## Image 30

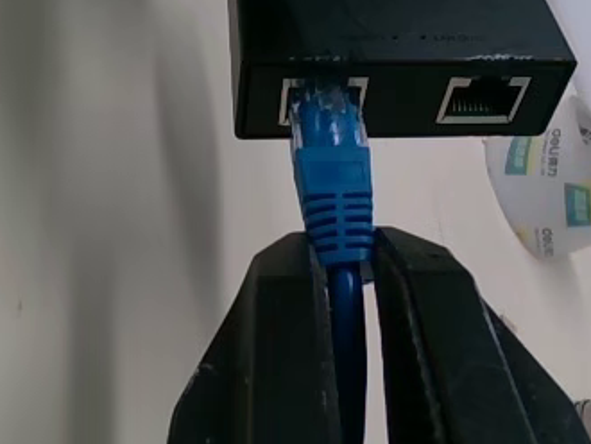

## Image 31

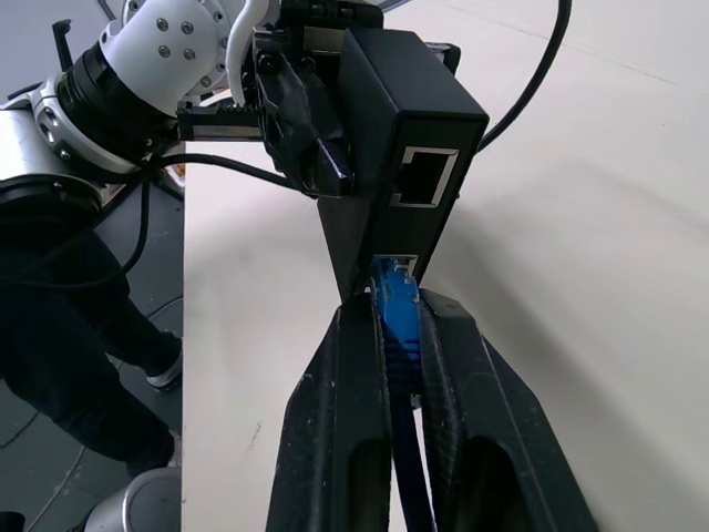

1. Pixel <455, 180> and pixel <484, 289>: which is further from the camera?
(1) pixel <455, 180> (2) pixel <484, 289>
2
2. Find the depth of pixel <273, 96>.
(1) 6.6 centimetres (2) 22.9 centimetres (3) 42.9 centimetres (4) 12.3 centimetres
4
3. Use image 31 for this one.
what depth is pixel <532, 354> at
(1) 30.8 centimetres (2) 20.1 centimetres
2
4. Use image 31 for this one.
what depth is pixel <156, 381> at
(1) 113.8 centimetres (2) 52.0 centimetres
1
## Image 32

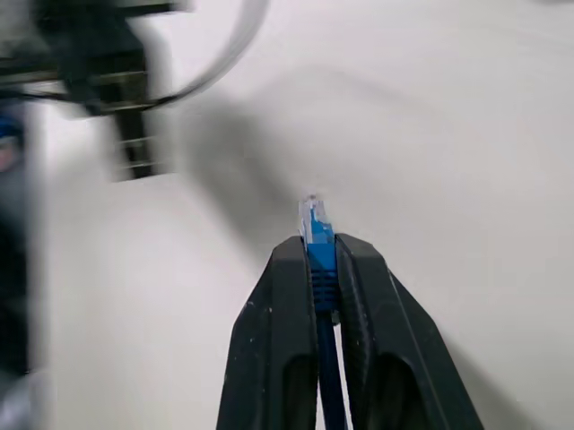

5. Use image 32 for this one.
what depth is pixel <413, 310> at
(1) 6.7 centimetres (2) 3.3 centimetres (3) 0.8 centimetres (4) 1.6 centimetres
1
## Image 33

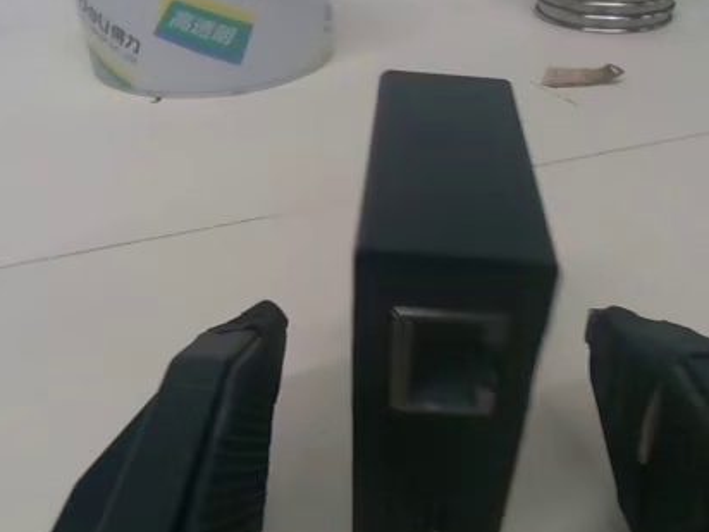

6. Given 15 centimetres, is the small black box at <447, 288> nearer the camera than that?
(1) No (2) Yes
2
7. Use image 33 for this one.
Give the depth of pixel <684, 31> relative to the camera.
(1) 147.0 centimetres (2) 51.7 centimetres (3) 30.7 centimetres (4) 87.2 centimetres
3
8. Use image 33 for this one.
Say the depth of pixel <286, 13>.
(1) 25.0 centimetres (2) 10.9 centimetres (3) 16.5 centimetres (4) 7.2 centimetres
1
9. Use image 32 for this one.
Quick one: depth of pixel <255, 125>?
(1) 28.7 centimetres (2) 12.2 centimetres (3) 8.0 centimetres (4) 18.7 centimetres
1
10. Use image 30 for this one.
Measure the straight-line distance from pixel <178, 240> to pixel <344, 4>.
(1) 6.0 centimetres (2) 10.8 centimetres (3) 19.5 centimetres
2
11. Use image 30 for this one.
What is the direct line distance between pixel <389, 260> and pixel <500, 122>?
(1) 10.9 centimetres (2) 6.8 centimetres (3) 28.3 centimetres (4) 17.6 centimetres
2
